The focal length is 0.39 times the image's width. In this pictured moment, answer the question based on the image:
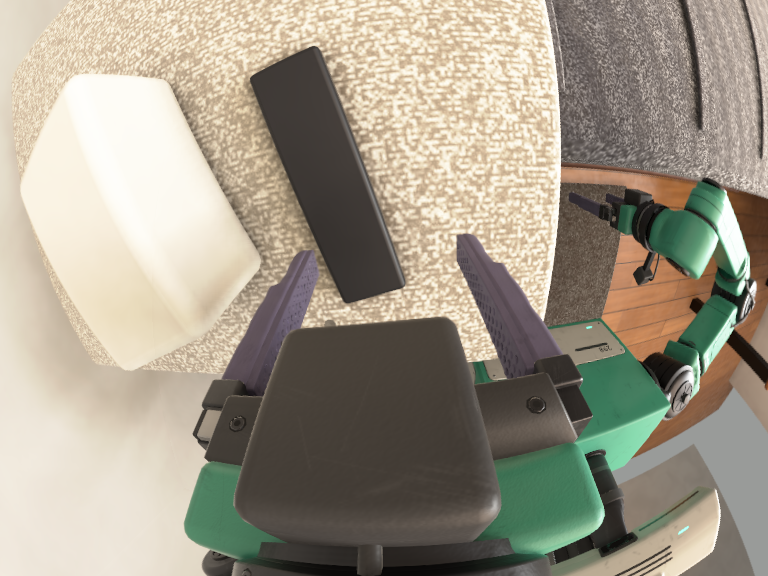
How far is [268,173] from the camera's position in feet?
0.61

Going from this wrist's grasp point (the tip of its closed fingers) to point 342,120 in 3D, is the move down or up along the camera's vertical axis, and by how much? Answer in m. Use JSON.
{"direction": "up", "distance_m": 0.083}

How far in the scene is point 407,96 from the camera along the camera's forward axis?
0.16m

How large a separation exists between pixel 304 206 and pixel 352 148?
0.162 feet

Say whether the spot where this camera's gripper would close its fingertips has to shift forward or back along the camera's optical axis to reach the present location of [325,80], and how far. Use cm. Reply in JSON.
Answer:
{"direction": "back", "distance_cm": 2.1}

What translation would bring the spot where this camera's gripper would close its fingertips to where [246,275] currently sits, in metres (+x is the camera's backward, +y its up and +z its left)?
(-0.018, -0.011, 0.094)

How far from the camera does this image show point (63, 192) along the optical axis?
89 mm

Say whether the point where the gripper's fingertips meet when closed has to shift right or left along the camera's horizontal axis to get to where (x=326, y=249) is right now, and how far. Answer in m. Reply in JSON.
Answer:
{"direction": "left", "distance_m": 0.041}

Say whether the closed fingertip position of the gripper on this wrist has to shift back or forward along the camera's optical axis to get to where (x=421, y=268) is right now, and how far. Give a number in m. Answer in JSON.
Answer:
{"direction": "forward", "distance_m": 0.054}

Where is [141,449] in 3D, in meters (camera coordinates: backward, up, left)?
(-0.531, -0.443, 0.665)

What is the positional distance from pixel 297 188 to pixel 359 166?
4.3 centimetres

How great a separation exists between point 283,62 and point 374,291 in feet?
0.56

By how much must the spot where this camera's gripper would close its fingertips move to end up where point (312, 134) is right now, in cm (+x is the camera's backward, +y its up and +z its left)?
(0.5, 7.6, 4.5)

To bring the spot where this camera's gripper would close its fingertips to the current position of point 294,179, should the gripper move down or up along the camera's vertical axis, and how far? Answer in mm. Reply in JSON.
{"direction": "up", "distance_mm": 51}

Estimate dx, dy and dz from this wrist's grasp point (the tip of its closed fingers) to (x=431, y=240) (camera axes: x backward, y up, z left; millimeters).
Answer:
(-43, 15, -33)

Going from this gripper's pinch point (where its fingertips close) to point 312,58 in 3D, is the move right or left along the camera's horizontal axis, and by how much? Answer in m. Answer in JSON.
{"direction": "left", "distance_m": 0.044}

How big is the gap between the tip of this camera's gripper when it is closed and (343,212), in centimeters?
4.5

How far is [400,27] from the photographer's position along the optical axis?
0.454 ft

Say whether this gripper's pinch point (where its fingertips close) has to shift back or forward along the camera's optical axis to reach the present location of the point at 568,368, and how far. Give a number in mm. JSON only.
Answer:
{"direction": "back", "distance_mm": 97}

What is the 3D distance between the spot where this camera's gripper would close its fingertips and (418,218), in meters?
0.05
